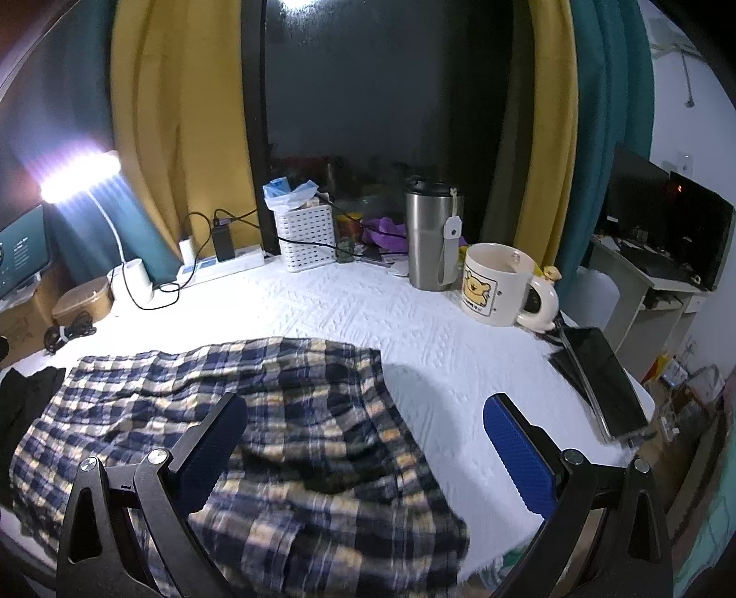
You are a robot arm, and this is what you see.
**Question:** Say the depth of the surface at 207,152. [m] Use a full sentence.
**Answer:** Relative to the camera, the surface at 207,152 sits at a depth of 0.400 m.

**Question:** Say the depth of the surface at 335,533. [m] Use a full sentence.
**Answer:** Relative to the camera, the surface at 335,533 sits at a depth of 0.130 m.

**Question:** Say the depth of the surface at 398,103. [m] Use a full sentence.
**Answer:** Relative to the camera, the surface at 398,103 sits at a depth of 0.499 m.

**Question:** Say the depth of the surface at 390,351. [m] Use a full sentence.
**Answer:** Relative to the camera, the surface at 390,351 sits at a depth of 0.329 m.

